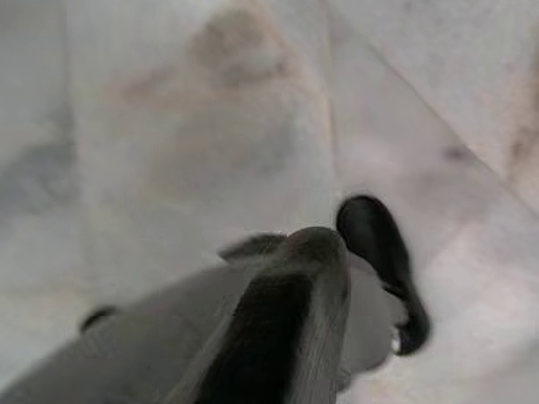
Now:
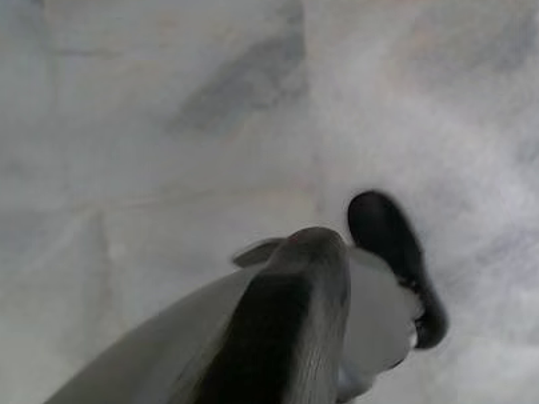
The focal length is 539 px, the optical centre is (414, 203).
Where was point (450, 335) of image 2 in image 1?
out of view
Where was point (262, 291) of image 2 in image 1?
on the gripper
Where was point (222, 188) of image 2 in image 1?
out of view
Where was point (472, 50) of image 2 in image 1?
[235, 154]
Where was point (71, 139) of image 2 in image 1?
out of view
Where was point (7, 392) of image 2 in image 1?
out of view
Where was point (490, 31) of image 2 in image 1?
[251, 136]
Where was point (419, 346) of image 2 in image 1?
out of view
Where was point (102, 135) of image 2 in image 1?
out of view
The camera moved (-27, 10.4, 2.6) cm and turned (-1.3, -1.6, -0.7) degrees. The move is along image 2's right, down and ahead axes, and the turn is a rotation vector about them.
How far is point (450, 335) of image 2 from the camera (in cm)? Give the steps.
Same point in image 1: out of view, so can't triangulate
Estimated depth ≈ 66.1 cm
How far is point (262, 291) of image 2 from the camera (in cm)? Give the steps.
Same point in image 1: it moves with the camera, so can't triangulate
Estimated depth ≈ 7.9 cm
